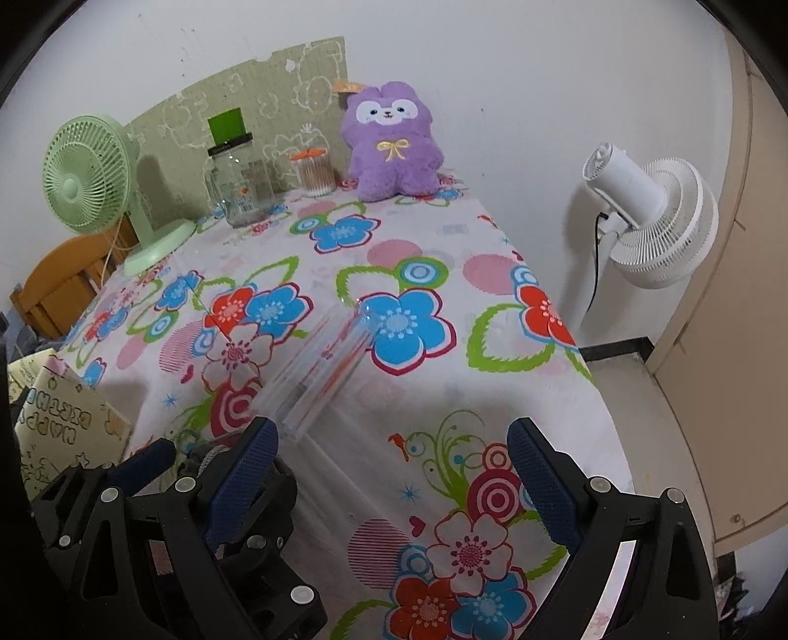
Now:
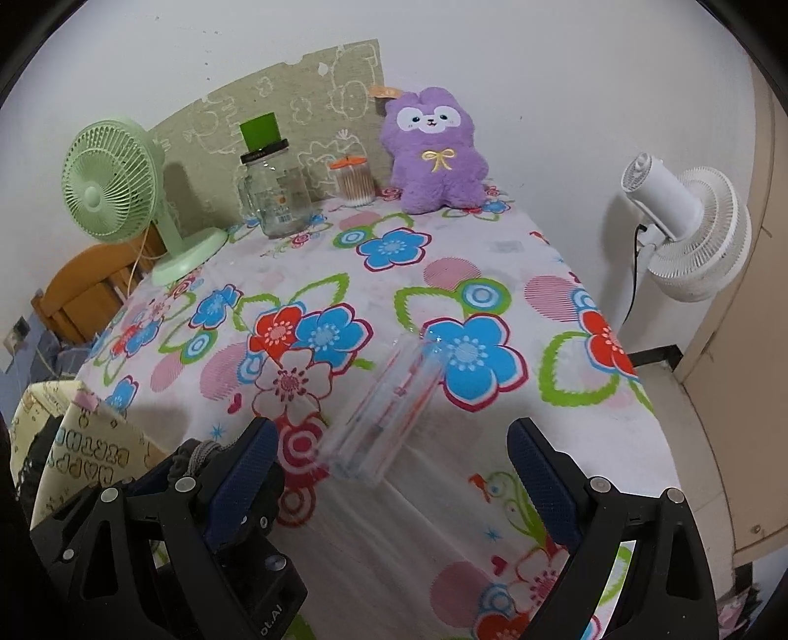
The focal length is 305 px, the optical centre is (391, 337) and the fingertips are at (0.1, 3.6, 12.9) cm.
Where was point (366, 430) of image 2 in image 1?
[291, 388]
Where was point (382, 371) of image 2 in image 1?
[311, 337]
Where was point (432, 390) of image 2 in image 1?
[358, 355]
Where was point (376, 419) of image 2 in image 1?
[301, 378]
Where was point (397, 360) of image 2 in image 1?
[326, 326]
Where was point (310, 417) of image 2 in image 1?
[250, 382]
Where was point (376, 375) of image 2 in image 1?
[306, 341]
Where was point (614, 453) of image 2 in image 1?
[545, 421]
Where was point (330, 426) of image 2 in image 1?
[263, 387]
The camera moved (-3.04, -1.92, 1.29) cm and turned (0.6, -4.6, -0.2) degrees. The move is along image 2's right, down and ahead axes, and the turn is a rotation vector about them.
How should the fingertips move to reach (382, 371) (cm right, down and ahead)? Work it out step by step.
Same point in image 1: (311, 337)
Lens distortion: small
With the camera's turn undone = (311, 337) rotated by (-0.6, 4.6, 0.2) degrees = (337, 340)
Disparity in x = 337 - 382 = -45 px
Pixels from centre = 337 - 391 = -54 px
Depth = (focal length * move right - pixels from centre * move ahead) / disparity = (305 * (-3.04) - (-54) * 1.29) / (-45) = (-927.2 - (-69.66)) / (-45) = -857.54 / (-45) = 19.1 cm
Right of the camera = (x - centre x) * depth / focal length = (382 - 391) * 19.1 / 305 = -0.6 cm
Down from the camera = (y - centre y) * depth / focal length = (371 - 337) * 19.1 / 305 = 2.1 cm
Offset = (right, down, depth) - fingertips = (-0.6, 2.1, 19.1) - (0.1, 3.6, 12.9) = (-0.7, -1.5, 6.2) cm
Would closing now pinch that exact spot? no
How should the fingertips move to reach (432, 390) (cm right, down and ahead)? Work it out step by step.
Same point in image 1: (358, 355)
Lens distortion: small
With the camera's turn undone = (358, 355) rotated by (-0.6, 4.6, 0.2) degrees = (383, 358)
Disparity in x = 383 - 432 = -49 px
Pixels from centre = 383 - 391 = -8 px
Depth = (focal length * move right - pixels from centre * move ahead) / disparity = (305 * (-3.04) - (-8) * 1.29) / (-49) = (-927.2 - (-10.32)) / (-49) = -916.88 / (-49) = 18.7 cm
Right of the camera = (x - centre x) * depth / focal length = (432 - 391) * 18.7 / 305 = 2.5 cm
Down from the camera = (y - centre y) * depth / focal length = (390 - 337) * 18.7 / 305 = 3.2 cm
Offset = (right, down, depth) - fingertips = (2.5, 3.2, 18.7) - (0.1, 3.6, 12.9) = (2.4, -0.4, 5.8) cm
Would closing now pinch that exact spot? no
